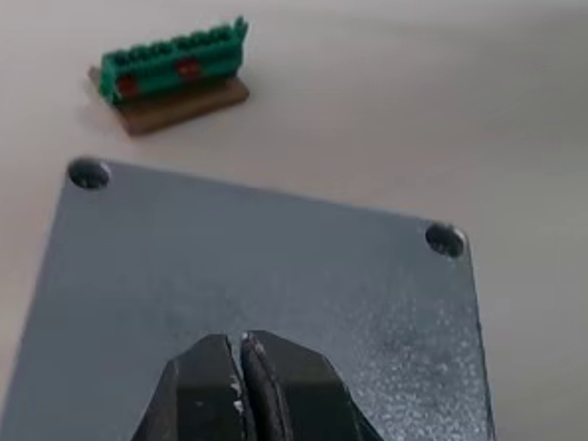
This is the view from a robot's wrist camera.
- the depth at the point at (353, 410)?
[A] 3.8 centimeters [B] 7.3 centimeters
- B
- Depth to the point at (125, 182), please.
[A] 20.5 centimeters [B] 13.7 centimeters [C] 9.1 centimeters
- B
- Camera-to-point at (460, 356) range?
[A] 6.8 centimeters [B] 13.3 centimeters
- B
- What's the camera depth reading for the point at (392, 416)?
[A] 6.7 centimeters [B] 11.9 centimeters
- B
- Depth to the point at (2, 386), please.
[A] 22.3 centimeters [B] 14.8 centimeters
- B
